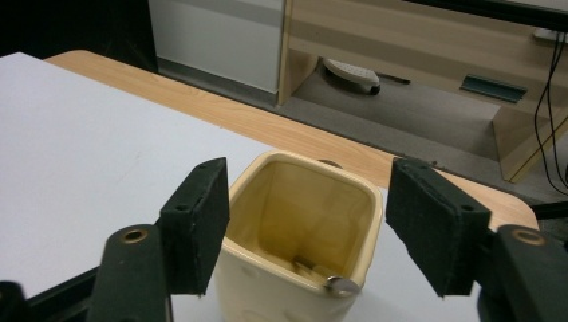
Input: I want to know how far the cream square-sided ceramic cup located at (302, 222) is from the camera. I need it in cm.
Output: 21.5 cm
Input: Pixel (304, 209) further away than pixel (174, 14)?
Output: No
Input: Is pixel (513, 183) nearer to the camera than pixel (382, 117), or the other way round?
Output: Pixel (513, 183)
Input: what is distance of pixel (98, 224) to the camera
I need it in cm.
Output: 26.0 cm
